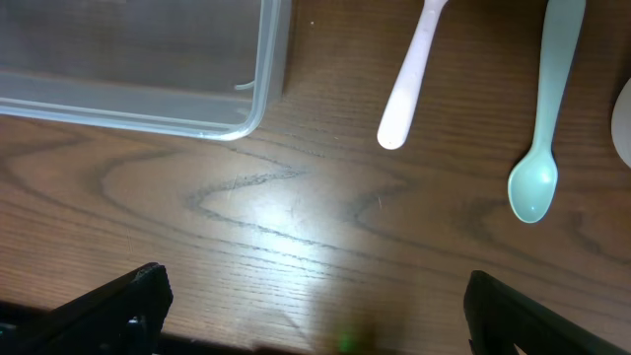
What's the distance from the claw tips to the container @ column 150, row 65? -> approx 0.235m
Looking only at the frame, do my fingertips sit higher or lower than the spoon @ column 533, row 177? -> The fingertips are lower in the frame.
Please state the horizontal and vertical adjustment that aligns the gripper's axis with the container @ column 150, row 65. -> Go 0.129m to the left and 0.046m up.
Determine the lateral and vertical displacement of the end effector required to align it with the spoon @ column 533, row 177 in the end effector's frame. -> Shift 0.162m to the right and 0.027m down.
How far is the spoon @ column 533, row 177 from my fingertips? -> The fingertips are 0.216m from the spoon @ column 533, row 177.
